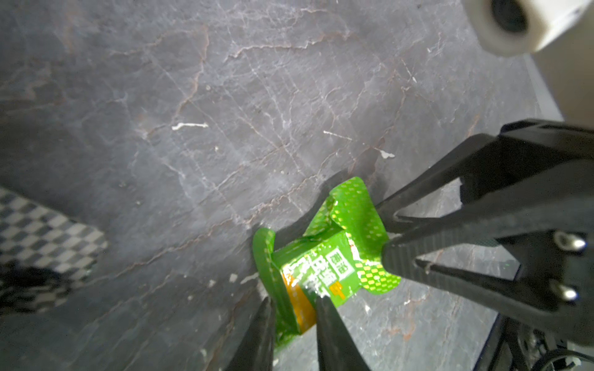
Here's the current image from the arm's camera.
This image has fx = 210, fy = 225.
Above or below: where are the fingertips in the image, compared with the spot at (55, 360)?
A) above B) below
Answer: A)
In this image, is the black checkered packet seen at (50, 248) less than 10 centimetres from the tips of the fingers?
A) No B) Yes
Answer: B)
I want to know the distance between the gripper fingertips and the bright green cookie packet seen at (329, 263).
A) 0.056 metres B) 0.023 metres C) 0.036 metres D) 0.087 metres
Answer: B)
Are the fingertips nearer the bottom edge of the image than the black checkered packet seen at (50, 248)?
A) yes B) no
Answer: A)
